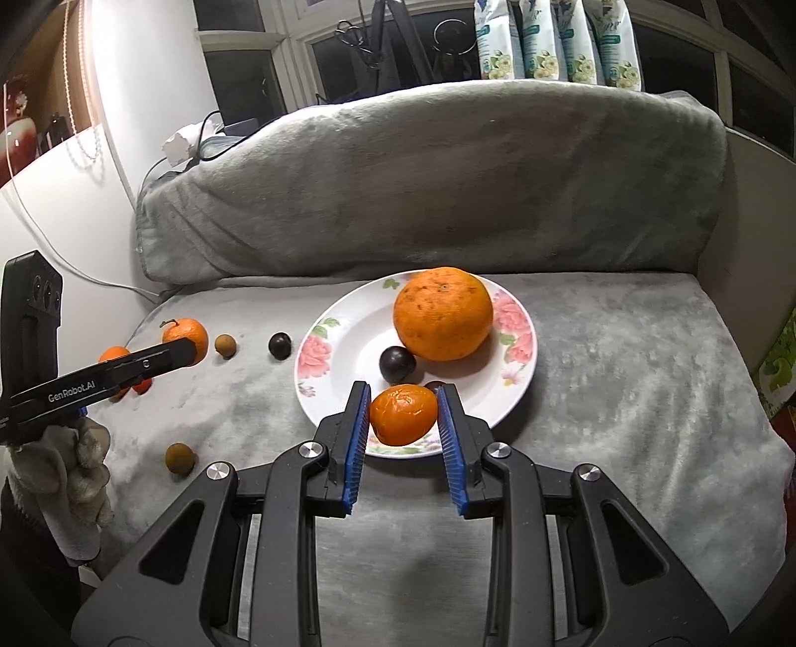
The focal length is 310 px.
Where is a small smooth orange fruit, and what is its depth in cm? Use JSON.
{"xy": [403, 415], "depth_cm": 10.8}
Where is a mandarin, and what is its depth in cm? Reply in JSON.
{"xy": [192, 335], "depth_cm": 17.6}
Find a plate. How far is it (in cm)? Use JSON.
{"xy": [339, 343], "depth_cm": 25.4}
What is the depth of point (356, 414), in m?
0.097
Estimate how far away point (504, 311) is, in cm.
23.0
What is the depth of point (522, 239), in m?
0.279
